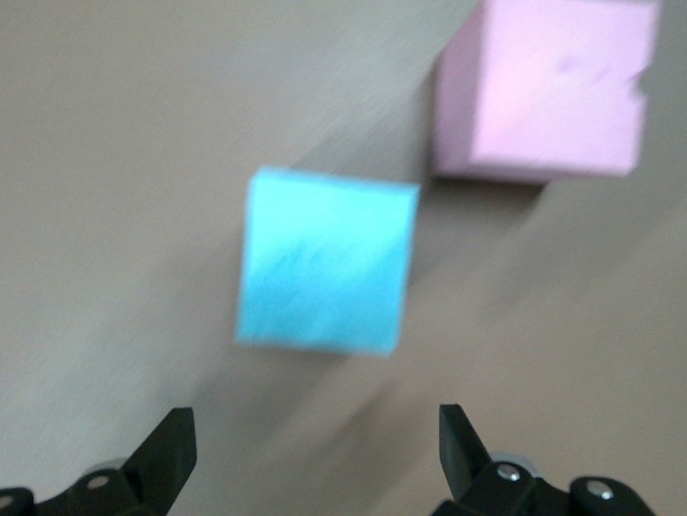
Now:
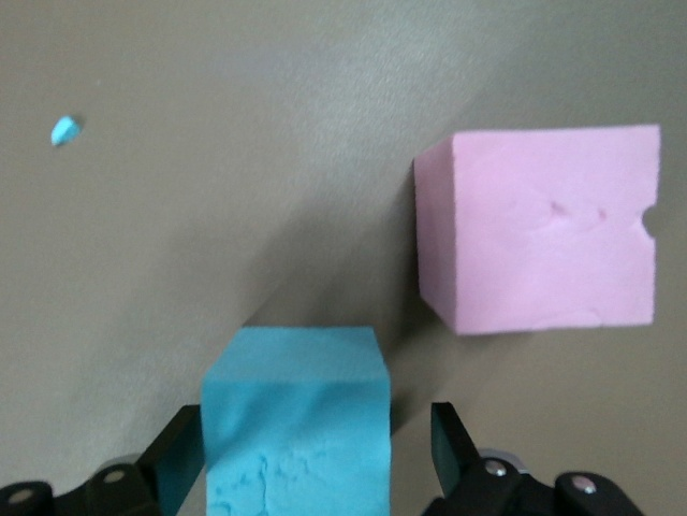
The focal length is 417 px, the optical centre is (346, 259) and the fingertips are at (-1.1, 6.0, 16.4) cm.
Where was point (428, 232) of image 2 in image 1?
[452, 97]
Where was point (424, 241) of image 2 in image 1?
[447, 110]
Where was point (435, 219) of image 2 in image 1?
[460, 80]
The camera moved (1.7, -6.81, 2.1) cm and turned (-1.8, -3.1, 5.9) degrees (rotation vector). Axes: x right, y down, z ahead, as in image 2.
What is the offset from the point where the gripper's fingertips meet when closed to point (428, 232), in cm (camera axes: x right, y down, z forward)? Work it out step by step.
Same point in image 1: (452, 97)
Lens distortion: small
With the camera's turn undone = (452, 97) rotated by (1.8, 3.1, -5.9) degrees = (459, 68)
Shift in y = 68 - 232 = -164 px
Pixels from centre = 68 - 259 = -191 px
Depth = (focal length * move down - pixels from centre * move ahead) / shift = (417 * (-6.81) - (-191) * 2.1) / (-164) = (-2839.77 - (-401.1)) / (-164) = -2438.67 / (-164) = 14.9 cm
Right of the camera = (x - centre x) * depth / focal length = (428 - 346) * 14.9 / 417 = 2.9 cm
Down from the camera = (y - centre y) * depth / focal length = (232 - 259) * 14.9 / 417 = -1.0 cm
Offset = (right, down, depth) - fingertips = (2.9, -1.0, 14.9) - (-1.1, 6.0, 16.4) = (4.0, -7.0, -1.5) cm
Is that point where the fingertips would close? no
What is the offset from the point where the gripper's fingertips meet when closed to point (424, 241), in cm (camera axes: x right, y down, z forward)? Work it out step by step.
Same point in image 1: (447, 110)
Lens distortion: small
With the camera's turn undone = (447, 110) rotated by (1.8, 3.1, -5.9) degrees = (456, 82)
Shift in y = 82 - 241 = -159 px
Pixels from centre = 82 - 259 = -177 px
Depth = (focal length * move down - pixels from centre * move ahead) / shift = (417 * (-6.81) - (-177) * 2.1) / (-159) = (-2839.77 - (-371.7)) / (-159) = -2468.07 / (-159) = 15.5 cm
Right of the camera = (x - centre x) * depth / focal length = (424 - 346) * 15.5 / 417 = 2.9 cm
Down from the camera = (y - centre y) * depth / focal length = (241 - 259) * 15.5 / 417 = -0.7 cm
Offset = (right, down, depth) - fingertips = (2.9, -0.7, 15.5) - (-1.1, 6.0, 16.4) = (4.0, -6.7, -0.9) cm
Is that point where the fingertips would close? no
